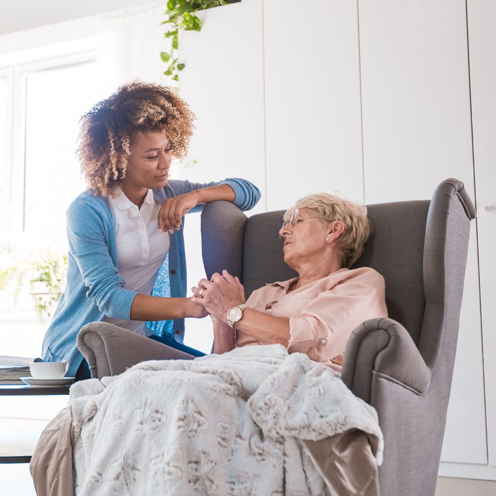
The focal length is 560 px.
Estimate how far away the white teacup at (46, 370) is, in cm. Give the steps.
Endpoints: (29, 371), (66, 370)
True size ≈ 10.9 cm
Size in pixels = √((66 − 29)² + (371 − 370)²) = 37 px
Distance = focal length × true size ÷ size in pixels = 560 × 10.9 ÷ 37 = 165.0 cm
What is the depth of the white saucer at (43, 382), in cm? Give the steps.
Endpoints: (22, 381), (73, 382)
True size ≈ 14.9 cm
Size in pixels = √((73 − 22)² + (382 − 381)²) = 51 px
Distance = focal length × true size ÷ size in pixels = 560 × 14.9 ÷ 51 = 163.6 cm
